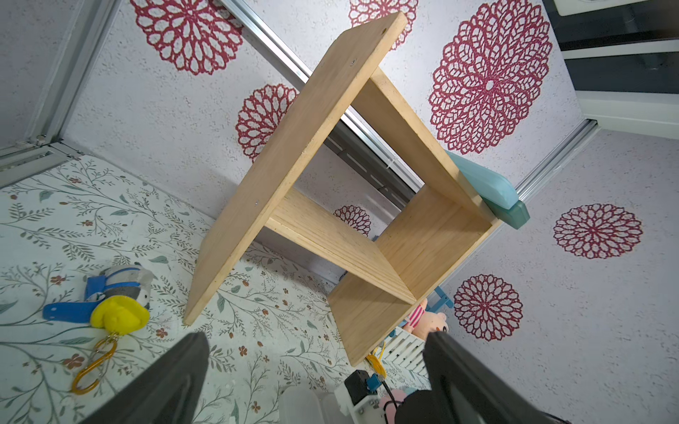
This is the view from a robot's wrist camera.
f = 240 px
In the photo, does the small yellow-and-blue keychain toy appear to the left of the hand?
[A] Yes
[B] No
A
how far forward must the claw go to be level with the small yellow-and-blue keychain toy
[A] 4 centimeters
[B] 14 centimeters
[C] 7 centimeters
B
